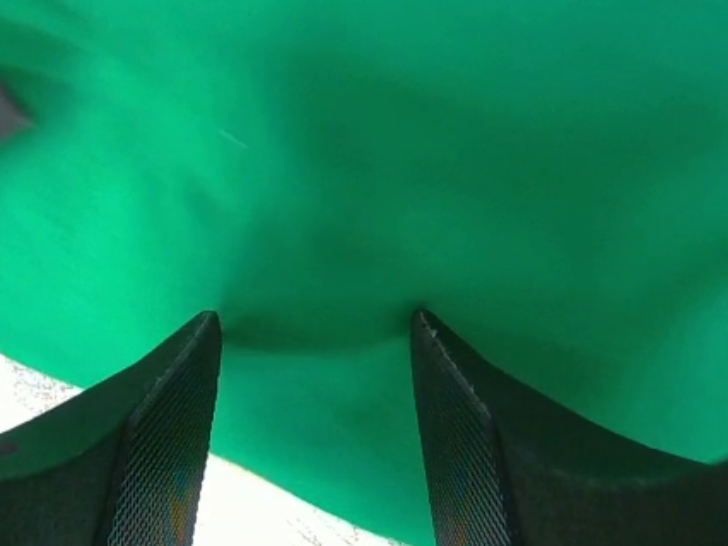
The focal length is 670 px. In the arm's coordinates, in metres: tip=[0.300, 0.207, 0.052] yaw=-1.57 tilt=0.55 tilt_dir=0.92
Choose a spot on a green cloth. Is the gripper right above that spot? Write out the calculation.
Green cloth: pixel (457, 45)
Going straight down, the gripper lands at: (321, 314)
Offset right in the image ≈ 0.024 m
Offset up in the image ≈ 0.063 m
Image right, in the arm's axes = (cos(yaw), sin(yaw)) = (cos(-1.57), sin(-1.57)) = (0.001, -1.000)
Image up, in the arm's axes = (-sin(yaw), cos(yaw)) = (1.000, 0.001)
Move = offset right · image right + offset up · image up = 0.024 · (0.001, -1.000) + 0.063 · (1.000, 0.001) = (0.063, -0.024) m
Goal = tip + move = (0.300, 0.207) + (0.063, -0.024) = (0.363, 0.183) m
Length of the move = √(0.063² + (-0.024)²) = 0.067 m
Lined up (within 0.02 m)? 0.067 ≥ 0.02, so no
